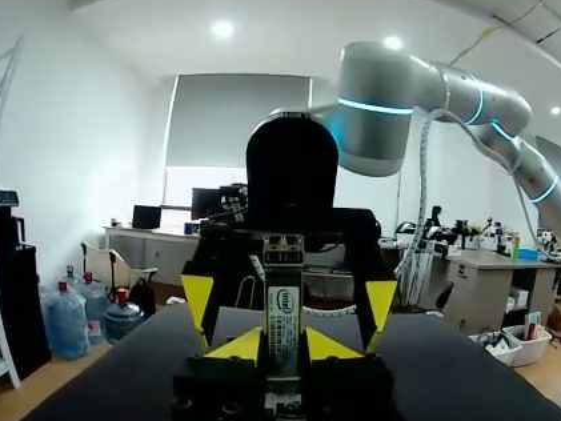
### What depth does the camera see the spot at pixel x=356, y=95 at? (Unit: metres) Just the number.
0.305

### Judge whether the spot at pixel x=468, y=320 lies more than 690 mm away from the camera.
Yes.

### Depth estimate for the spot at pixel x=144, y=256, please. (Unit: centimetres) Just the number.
312.1

